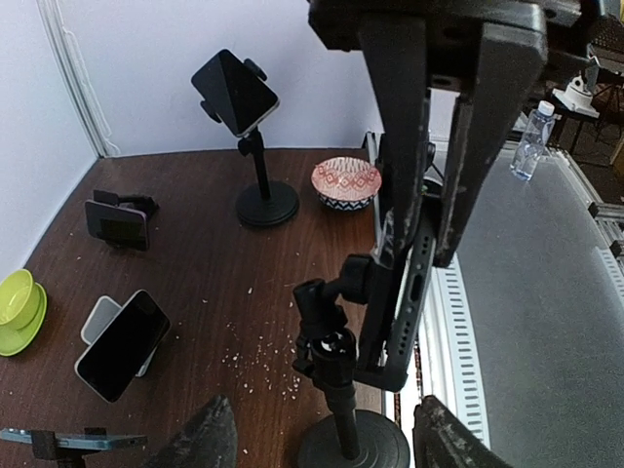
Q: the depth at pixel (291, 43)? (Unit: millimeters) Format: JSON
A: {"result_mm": 578}
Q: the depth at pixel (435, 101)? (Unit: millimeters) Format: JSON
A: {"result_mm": 650}
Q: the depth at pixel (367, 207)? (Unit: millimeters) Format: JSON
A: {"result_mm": 572}
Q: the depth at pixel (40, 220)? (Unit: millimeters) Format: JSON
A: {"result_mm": 559}
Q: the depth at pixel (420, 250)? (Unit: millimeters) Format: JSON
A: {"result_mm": 101}
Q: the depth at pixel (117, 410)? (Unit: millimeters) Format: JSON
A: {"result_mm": 336}
